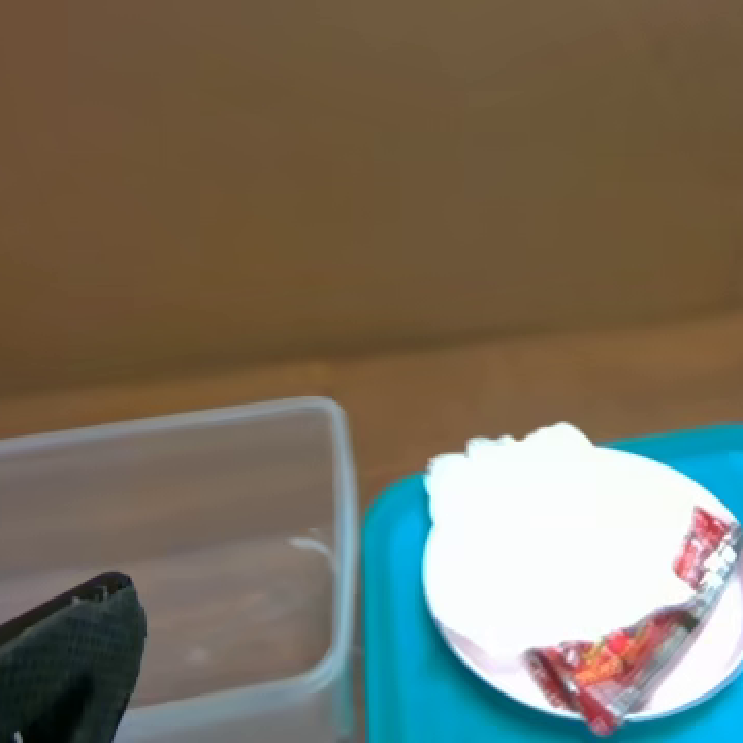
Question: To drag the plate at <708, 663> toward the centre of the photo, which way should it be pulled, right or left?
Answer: left

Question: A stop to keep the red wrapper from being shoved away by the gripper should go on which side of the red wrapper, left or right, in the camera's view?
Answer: right

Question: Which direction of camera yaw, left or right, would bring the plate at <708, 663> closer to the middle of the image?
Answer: right

